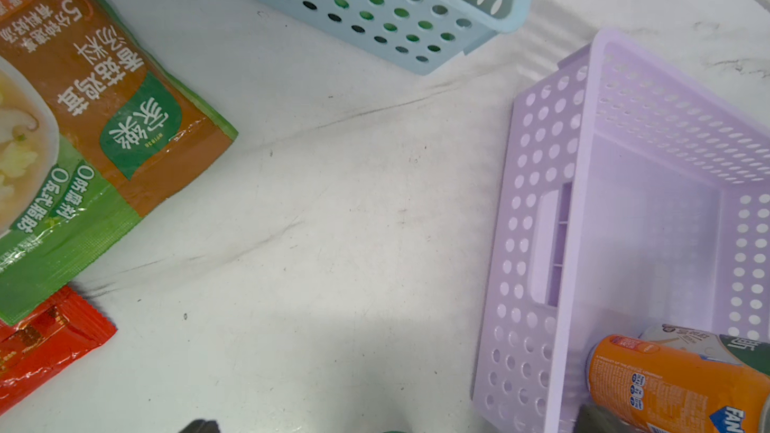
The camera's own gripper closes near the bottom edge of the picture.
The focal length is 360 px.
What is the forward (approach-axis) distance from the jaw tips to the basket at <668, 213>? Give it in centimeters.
around 26.9 cm
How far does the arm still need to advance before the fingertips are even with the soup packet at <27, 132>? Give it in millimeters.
around 96 mm
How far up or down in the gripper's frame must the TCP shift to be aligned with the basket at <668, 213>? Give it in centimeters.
down: 6.2 cm
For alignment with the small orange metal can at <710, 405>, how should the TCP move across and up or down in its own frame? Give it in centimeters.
right: 20.9 cm; down: 10.5 cm
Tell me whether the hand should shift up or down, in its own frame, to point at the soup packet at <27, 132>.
up
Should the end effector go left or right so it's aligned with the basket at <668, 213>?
right
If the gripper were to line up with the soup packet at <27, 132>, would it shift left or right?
left
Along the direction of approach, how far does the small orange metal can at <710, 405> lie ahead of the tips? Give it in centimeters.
around 9.1 cm
